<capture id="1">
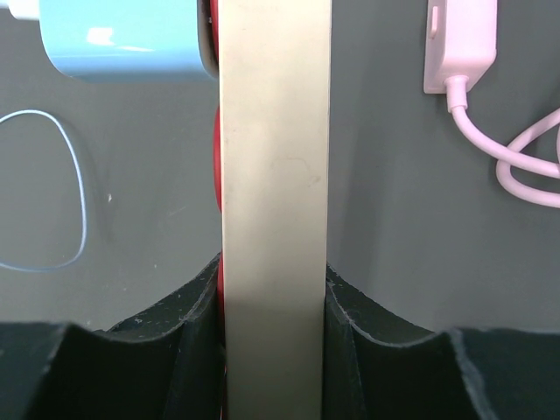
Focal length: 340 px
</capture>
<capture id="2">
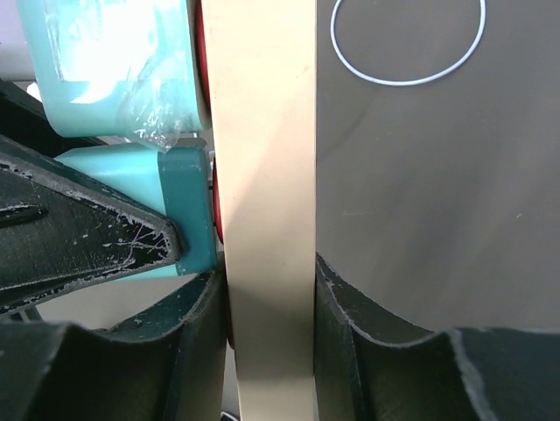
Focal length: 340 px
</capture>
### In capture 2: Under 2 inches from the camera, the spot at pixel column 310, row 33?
no

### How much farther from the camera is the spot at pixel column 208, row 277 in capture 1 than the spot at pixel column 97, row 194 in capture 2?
1.0 inches

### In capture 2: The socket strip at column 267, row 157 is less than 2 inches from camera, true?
no

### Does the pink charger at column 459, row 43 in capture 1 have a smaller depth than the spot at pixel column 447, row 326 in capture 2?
yes

